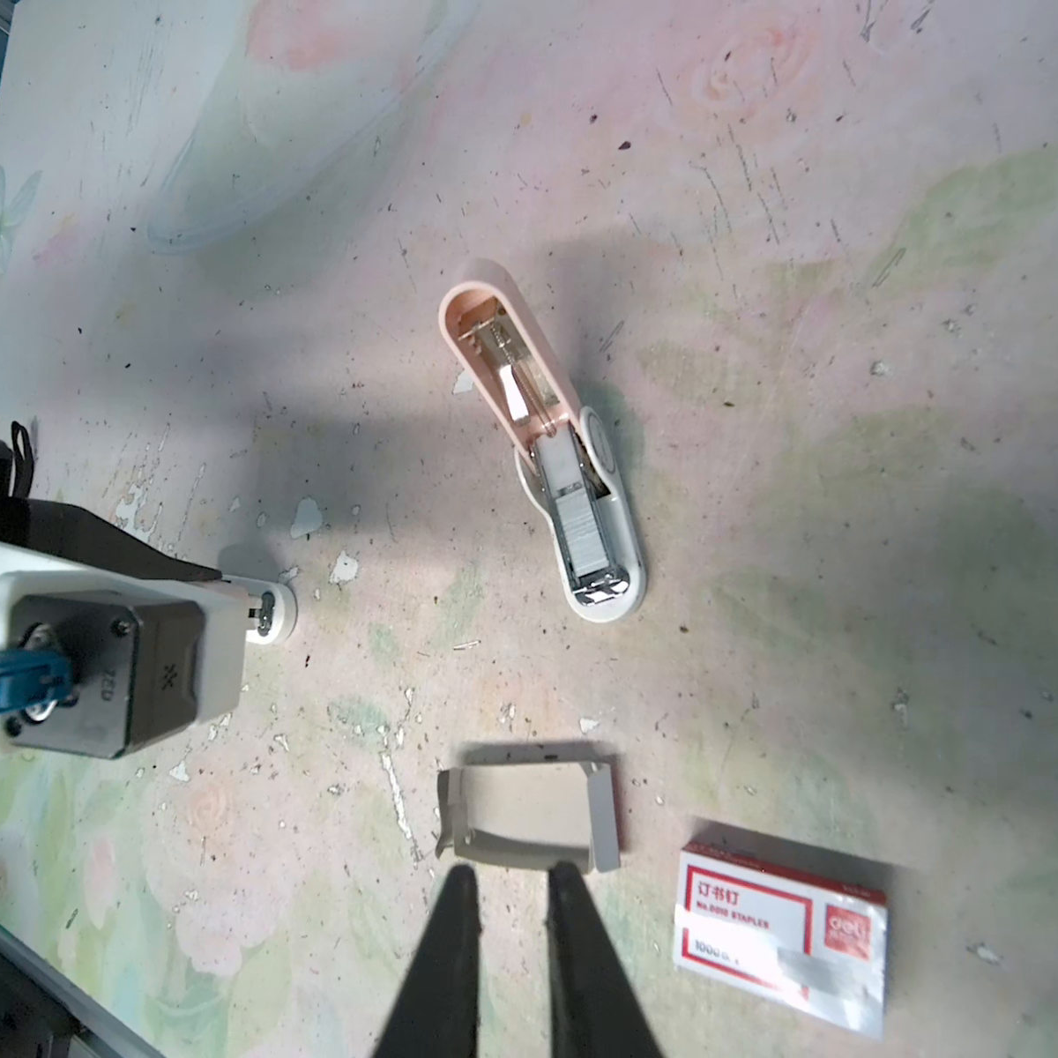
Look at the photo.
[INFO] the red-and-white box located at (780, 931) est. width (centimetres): 3.3
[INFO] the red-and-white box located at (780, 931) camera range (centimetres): 15.9
